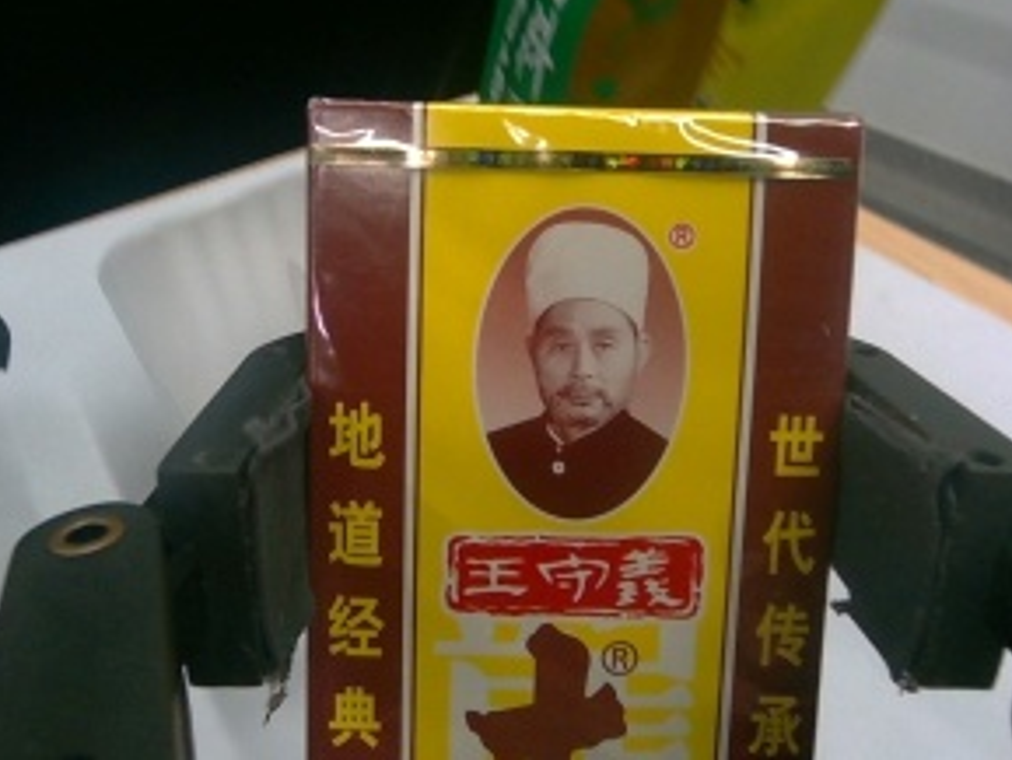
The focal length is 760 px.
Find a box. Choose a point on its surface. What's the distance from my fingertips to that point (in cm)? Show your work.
Where the fingertips would meet: pixel (552, 383), depth ≈ 11.2 cm
Box: pixel (579, 260), depth ≈ 7.8 cm
Forward = object depth - fingertip depth = 7.8 - 11.2 = -3.4 cm
Right of the fingertips ≈ 0.0 cm
Down from the fingertips ≈ -1.4 cm
Straight-line distance = sqrt(forward^2 + right^2 + down^2) = sqrt((-3.4)^2 + 0.0^2 + (-1.4)^2) = 3.7 cm
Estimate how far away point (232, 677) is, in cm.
7.0
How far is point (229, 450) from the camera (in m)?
0.069
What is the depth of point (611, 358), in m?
0.079
